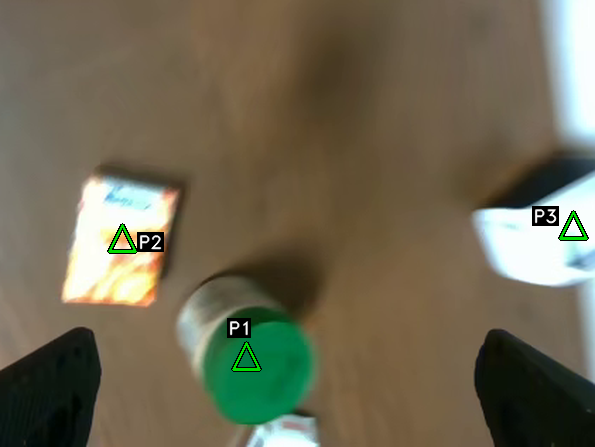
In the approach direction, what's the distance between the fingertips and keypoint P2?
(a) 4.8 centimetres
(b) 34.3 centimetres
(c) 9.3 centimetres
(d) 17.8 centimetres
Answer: d
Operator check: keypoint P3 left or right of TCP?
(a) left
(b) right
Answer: b
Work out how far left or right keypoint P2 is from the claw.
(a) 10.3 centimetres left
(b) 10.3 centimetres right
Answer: a
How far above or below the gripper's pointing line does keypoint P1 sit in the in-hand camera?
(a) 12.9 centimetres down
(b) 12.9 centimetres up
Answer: a
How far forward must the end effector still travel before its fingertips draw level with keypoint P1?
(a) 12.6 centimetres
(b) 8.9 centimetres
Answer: a
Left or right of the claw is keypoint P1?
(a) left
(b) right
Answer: a
